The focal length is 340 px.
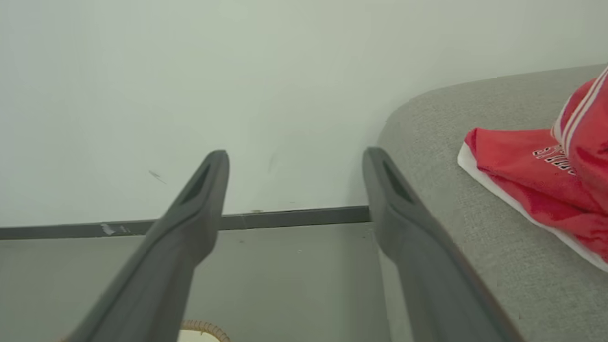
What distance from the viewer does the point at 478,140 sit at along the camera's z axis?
0.293 m

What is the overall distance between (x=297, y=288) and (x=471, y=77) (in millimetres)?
455

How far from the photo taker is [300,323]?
1.923 ft

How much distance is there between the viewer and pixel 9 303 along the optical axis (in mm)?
697

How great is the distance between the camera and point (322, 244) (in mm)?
706

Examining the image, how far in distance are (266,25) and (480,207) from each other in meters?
0.361

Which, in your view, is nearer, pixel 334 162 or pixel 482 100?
pixel 482 100

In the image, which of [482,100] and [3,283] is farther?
[3,283]

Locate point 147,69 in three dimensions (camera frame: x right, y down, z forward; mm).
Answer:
(-256, -167, 531)

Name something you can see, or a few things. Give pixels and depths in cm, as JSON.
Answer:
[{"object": "seat", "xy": [496, 259], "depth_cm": 24.4}, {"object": "white wall", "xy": [114, 27], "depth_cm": 48.7}, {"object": "red clothing", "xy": [607, 176], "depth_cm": 18.6}, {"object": "grey floor", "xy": [9, 294], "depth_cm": 71.8}, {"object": "dark baseboard", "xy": [284, 218], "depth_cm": 73.0}]

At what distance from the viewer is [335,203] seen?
69.7cm

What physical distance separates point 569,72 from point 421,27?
18.7cm

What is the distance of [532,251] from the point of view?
0.236 metres

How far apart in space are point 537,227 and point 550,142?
7.7cm

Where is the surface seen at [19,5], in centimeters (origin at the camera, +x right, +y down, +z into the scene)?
(-44.4, -25.9, 47.0)

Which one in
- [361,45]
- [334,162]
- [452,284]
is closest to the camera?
[452,284]

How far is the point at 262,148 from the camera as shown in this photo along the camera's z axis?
0.617 meters

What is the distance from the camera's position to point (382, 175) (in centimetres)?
9.7
